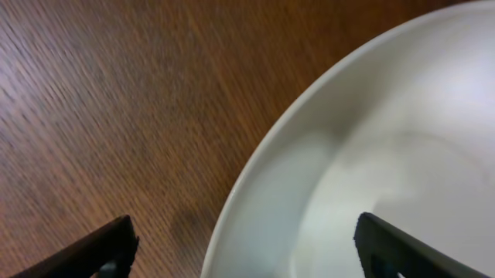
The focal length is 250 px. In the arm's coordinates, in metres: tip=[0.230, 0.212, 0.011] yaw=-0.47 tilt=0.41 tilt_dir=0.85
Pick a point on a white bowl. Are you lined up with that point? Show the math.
White bowl: at (377, 147)
Spot straight below the gripper: (241, 210)
Gap right in the image ≈ 0.068 m
Gap up in the image ≈ 0.028 m
Image right, in the arm's axes = (cos(yaw), sin(yaw)) = (cos(-0.47), sin(-0.47)) = (0.892, -0.453)
Image up, in the arm's axes = (-sin(yaw), cos(yaw)) = (0.453, 0.892)
Move = gap right × image right + gap up × image up = 0.068 × (0.892, -0.453) + 0.028 × (0.453, 0.892) = (0.073, -0.006) m
Goal = tip + move = (0.230, 0.212) + (0.073, -0.006) = (0.303, 0.206) m
Length of the move = √(0.073² + (-0.006)²) = 0.073 m
Lined up (within 0.02 m)? 0.073 ≥ 0.02, so no
